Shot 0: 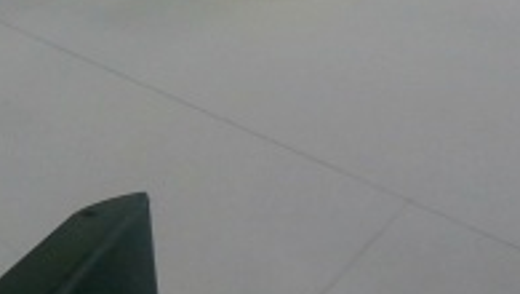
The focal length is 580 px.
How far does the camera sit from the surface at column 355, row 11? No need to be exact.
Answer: 301 mm
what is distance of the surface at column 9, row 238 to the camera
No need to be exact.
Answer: 209 mm
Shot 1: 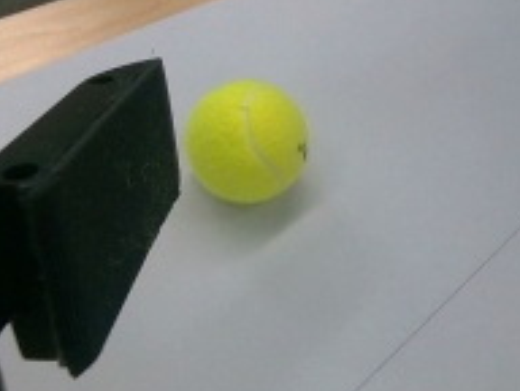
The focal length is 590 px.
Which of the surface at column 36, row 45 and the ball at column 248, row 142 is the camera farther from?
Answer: The surface at column 36, row 45
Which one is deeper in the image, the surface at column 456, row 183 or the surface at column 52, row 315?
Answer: The surface at column 456, row 183
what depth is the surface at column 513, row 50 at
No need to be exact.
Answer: 444 mm
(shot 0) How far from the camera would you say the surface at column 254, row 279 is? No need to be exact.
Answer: 176 mm
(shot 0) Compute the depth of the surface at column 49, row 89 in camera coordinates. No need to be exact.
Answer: 286 mm
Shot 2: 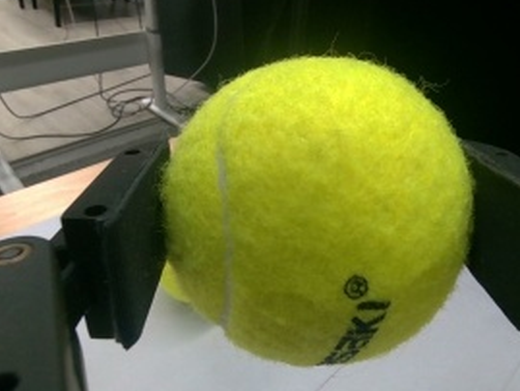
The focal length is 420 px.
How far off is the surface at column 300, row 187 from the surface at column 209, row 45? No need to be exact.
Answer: 2049 mm
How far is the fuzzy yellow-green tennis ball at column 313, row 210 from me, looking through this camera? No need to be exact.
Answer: 76 mm
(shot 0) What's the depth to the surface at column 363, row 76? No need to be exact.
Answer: 255 mm
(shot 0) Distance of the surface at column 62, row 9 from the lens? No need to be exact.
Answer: 354 mm
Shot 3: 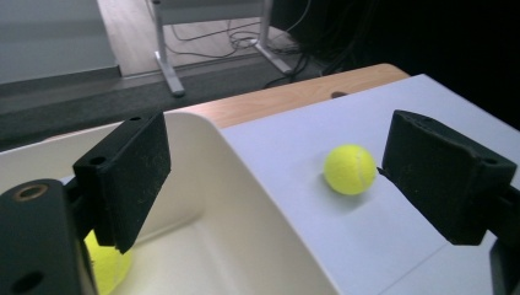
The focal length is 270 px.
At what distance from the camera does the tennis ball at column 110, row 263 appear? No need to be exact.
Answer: 227 mm
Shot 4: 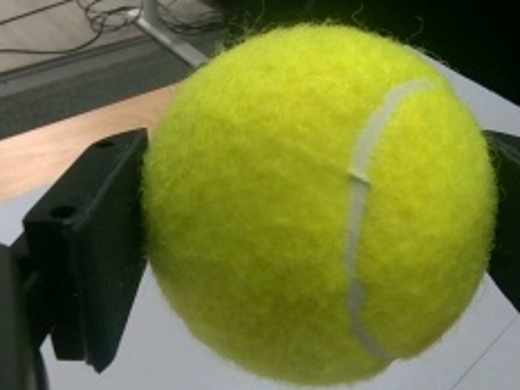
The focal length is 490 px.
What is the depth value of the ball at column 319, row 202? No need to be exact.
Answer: 78 mm
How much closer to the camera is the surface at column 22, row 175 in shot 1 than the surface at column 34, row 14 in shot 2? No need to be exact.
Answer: 3390 mm
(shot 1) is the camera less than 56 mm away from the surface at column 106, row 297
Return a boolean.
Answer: False
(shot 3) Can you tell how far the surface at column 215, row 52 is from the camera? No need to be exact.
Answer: 2005 mm
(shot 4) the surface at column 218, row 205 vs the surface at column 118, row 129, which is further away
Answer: The surface at column 118, row 129
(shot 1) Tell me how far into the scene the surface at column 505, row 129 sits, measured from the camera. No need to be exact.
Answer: 380 mm
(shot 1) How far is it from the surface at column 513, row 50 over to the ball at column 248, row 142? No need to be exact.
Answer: 273 mm
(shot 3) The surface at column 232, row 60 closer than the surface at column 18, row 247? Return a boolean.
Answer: False
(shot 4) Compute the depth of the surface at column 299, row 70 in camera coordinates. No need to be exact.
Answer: 82 mm
